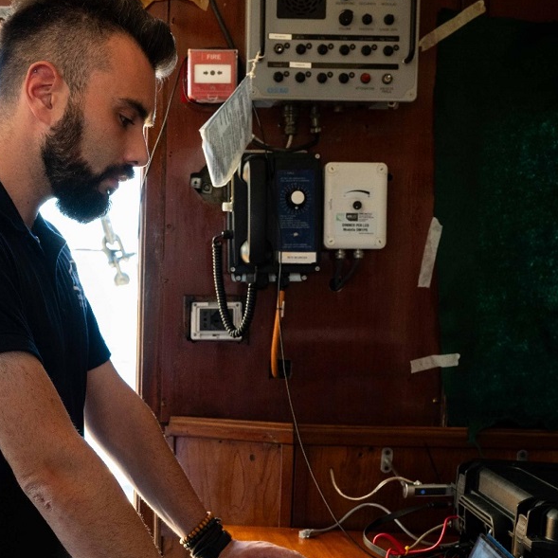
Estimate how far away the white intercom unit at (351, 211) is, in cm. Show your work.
Edges: (355, 162), (355, 250)
Real size across the line of sight ≈ 24.4 cm
Size in the image = 250 - 162 = 88 px
Focal length ≈ 830 px
Distance from the camera = focal length * real size / size in the image = 830 * 24.4 / 88 = 230.1 cm
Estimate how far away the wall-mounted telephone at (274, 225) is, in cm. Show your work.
Edges: (262, 152), (262, 284)
Real size across the line of sight ≈ 35.5 cm
Size in the image = 284 - 152 = 132 px
Distance from the camera = focal length * real size / size in the image = 830 * 35.5 / 132 = 223.2 cm
